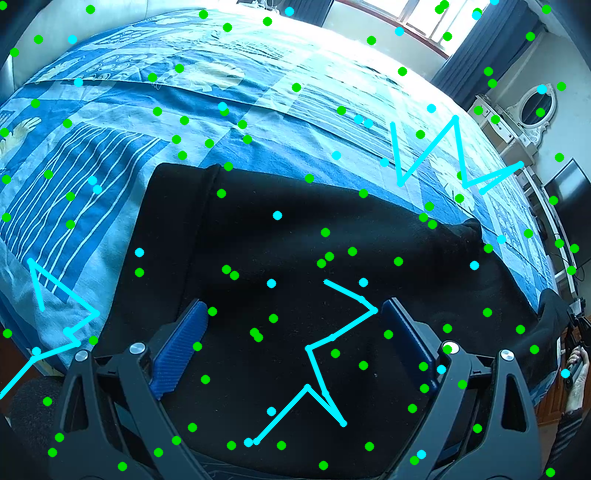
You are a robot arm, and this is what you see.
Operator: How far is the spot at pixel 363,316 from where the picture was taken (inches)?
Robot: Approx. 4.8 inches.
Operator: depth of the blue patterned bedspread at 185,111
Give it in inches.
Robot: Approx. 7.6 inches.
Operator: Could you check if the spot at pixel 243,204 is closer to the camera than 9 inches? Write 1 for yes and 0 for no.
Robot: 1
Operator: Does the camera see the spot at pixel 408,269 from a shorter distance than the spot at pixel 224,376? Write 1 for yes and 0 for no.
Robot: 0
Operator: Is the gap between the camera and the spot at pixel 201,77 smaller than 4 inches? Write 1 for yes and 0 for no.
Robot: 0
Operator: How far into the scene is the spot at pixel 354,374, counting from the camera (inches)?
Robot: Approx. 4.2 inches.
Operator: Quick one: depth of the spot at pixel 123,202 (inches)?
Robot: Approx. 4.9 inches.
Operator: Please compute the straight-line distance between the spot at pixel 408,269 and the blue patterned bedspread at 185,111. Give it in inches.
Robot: Approx. 10.0 inches.
